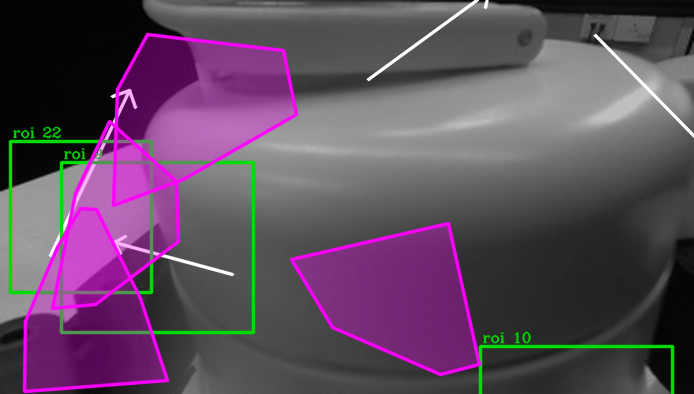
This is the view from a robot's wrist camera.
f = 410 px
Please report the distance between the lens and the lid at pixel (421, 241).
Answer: The lid at pixel (421, 241) is at a depth of 1.7 in.
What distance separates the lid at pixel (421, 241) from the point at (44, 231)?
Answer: The actual distance between the lid at pixel (421, 241) and the point at (44, 231) is close to 14.1 in.
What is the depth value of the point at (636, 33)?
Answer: The depth of the point at (636, 33) is 41.6 in.
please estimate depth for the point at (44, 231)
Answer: The distance from the camera to the point at (44, 231) is 12.3 in.
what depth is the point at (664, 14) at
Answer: In this image, the depth of the point at (664, 14) is roughly 38.9 in.
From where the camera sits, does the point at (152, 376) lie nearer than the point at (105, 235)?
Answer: Yes.
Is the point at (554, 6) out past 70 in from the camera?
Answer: No.
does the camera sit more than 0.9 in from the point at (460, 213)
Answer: Yes.
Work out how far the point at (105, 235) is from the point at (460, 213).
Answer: The direct distance between the point at (105, 235) and the point at (460, 213) works out to 12.7 in.
